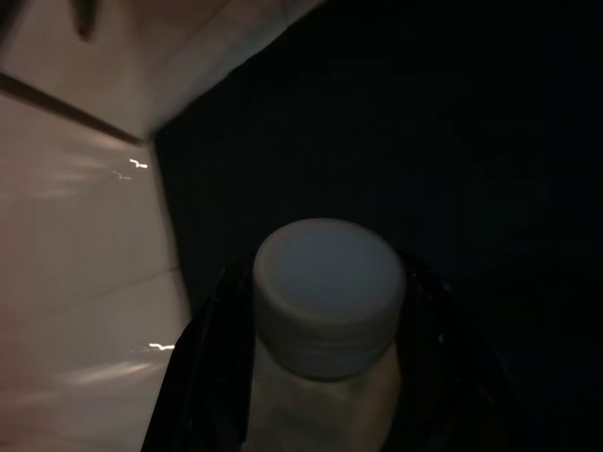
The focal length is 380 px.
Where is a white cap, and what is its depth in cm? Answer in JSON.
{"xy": [330, 280], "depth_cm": 7.7}
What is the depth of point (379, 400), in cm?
8.2
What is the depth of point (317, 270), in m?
0.08
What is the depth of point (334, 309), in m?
0.07
